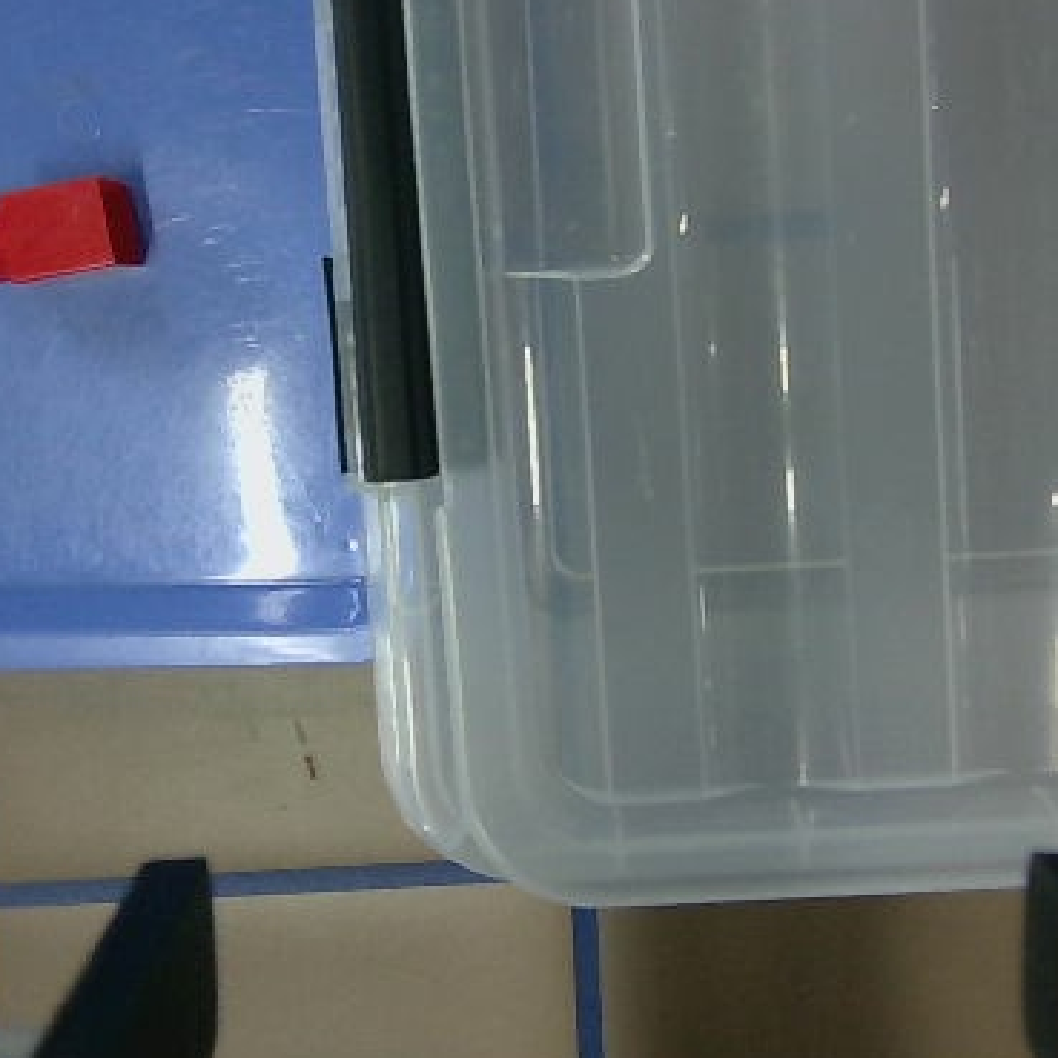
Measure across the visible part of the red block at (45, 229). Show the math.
True size ≈ 3.1 cm
Opposite edges: (39, 189), (54, 276)
Size in the image = √((54 - 39)² + (276 - 189)²) = 88 px
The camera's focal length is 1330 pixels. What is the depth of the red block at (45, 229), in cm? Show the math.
Distance from the camera = focal length · true size / size in the image = 1330 · 3.1 / 88 = 46.9 cm
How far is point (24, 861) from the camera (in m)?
0.510
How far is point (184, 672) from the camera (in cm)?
50.1
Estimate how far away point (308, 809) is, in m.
0.505
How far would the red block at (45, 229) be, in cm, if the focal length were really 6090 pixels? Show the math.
Distance from the camera = focal length · true size / size in the image = 6090 · 3.1 / 88 = 214.5 cm
